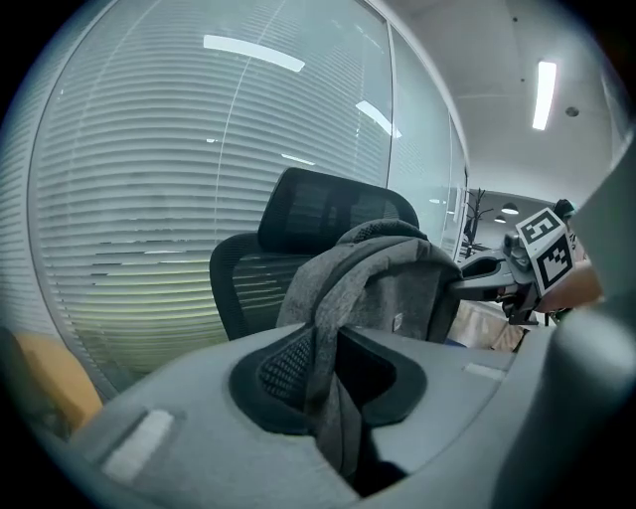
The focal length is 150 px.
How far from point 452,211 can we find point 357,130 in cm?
161.1

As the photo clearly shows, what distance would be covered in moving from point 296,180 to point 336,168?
21.4 centimetres

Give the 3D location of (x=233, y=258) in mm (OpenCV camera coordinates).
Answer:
(-152, 11, 243)

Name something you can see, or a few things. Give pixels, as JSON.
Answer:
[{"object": "backpack", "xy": [393, 289]}]

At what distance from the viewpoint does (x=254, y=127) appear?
0.25m

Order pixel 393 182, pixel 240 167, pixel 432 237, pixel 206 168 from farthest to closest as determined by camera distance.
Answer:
pixel 432 237 → pixel 393 182 → pixel 240 167 → pixel 206 168

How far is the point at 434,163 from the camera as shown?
76.3cm

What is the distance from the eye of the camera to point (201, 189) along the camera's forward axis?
231 mm

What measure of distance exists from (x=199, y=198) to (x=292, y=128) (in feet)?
0.85

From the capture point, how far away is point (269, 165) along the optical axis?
0.29m

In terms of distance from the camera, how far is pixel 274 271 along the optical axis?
0.30m

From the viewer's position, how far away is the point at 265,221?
211 mm

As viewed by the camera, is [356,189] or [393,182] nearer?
[356,189]

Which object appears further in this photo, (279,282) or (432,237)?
(432,237)

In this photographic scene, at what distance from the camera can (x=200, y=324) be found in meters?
0.28

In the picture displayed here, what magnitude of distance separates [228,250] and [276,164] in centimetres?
21.3

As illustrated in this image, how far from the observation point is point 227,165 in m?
0.24

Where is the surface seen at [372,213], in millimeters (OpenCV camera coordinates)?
(120, -90, 324)
